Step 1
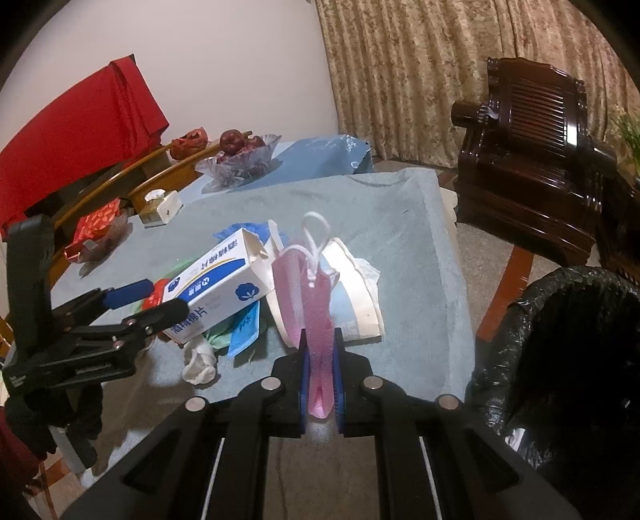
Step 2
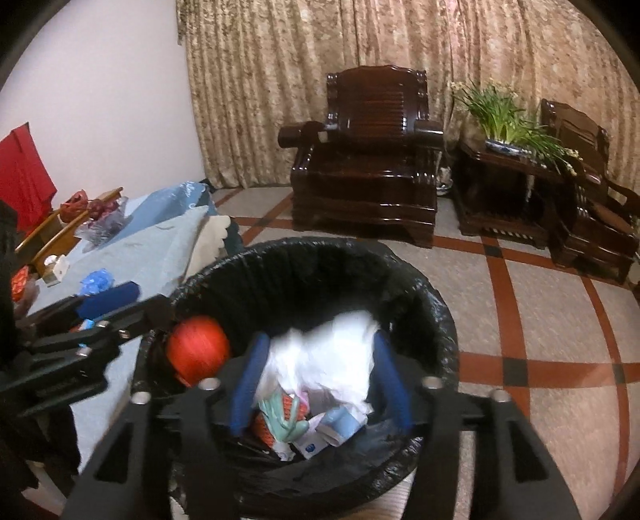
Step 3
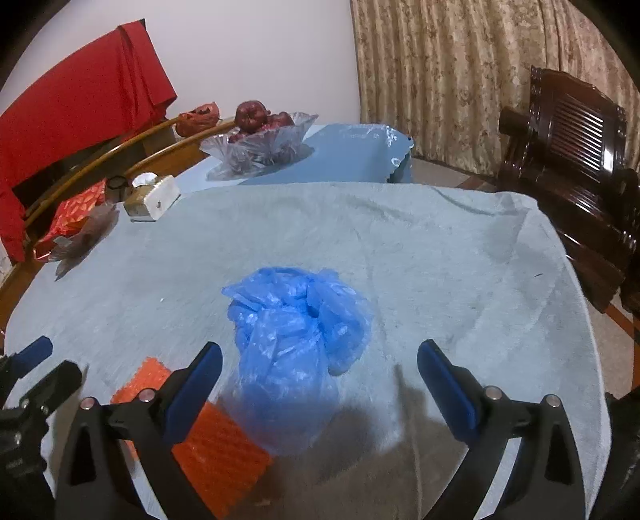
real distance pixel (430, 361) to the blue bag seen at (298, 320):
2.8 in
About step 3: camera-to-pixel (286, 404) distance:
4.1 in
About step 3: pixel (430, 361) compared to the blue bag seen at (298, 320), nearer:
pixel (430, 361)
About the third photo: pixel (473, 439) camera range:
2.1 in
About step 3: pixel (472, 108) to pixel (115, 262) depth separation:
36.9 in
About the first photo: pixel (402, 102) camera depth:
64.0 in
